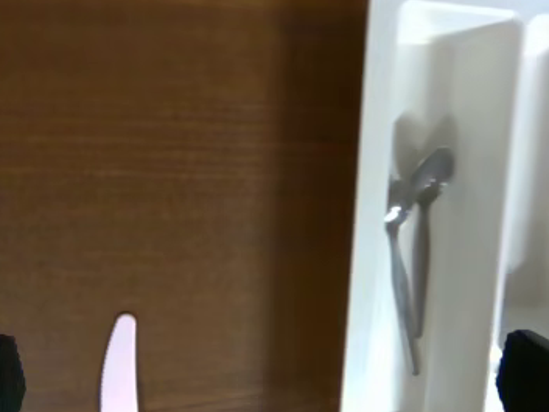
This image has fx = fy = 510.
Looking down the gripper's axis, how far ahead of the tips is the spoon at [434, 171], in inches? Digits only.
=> 8.5
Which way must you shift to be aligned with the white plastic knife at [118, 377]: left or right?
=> left
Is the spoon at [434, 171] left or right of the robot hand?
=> right
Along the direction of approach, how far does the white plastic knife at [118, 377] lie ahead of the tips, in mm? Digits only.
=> 156
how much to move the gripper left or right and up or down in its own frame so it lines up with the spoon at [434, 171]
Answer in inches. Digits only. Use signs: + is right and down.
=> [4.2, 2.4]
